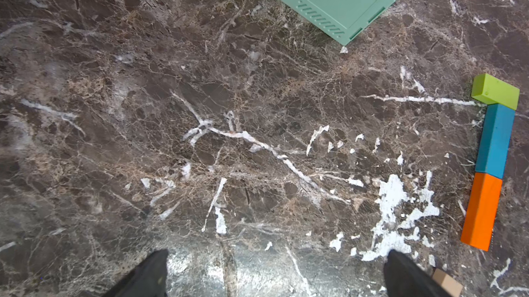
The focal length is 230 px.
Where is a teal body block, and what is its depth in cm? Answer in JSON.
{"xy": [499, 117], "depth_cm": 30.1}
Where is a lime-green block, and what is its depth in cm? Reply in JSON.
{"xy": [492, 91], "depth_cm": 30.1}
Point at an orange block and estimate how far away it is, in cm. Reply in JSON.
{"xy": [485, 191], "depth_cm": 29.1}
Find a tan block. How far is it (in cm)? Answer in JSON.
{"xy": [449, 281], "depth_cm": 28.3}
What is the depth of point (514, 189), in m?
0.319
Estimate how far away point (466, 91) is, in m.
0.312
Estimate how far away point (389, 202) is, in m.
0.280
